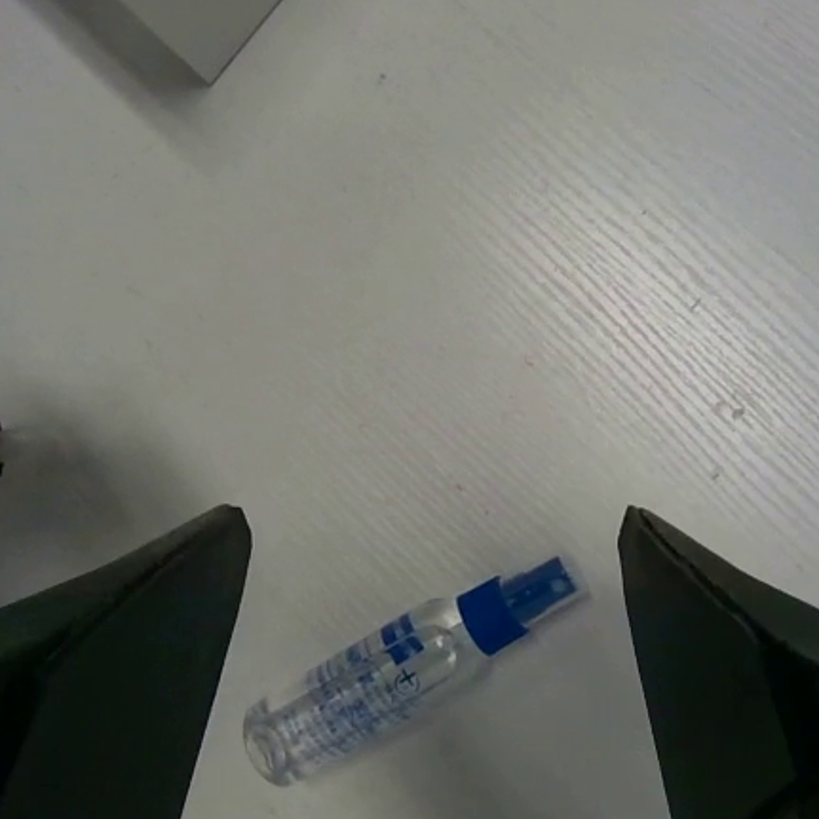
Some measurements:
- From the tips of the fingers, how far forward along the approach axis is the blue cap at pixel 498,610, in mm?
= 31
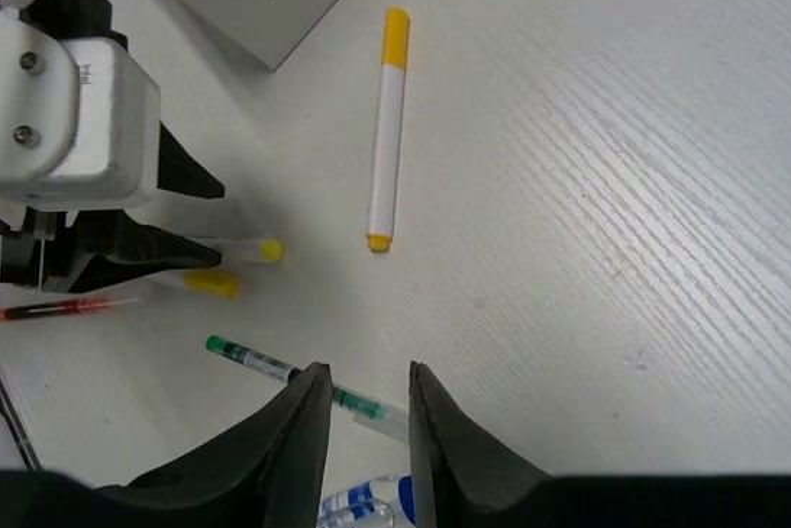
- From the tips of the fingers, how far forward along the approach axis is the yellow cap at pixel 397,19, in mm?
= 214
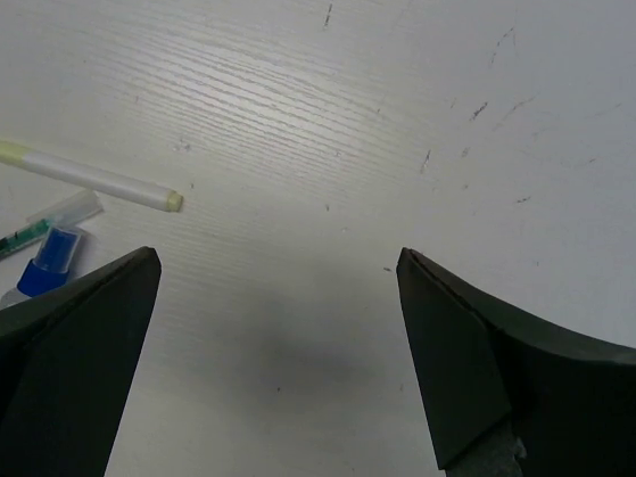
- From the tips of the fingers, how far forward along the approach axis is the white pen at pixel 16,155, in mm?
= 107
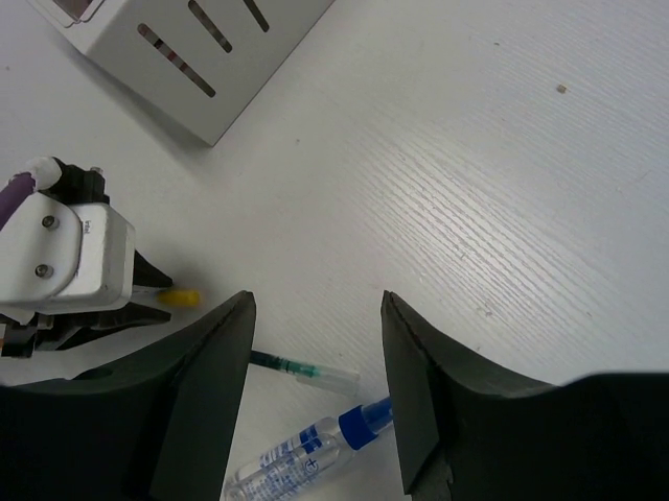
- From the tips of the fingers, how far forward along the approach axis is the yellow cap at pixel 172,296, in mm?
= 95
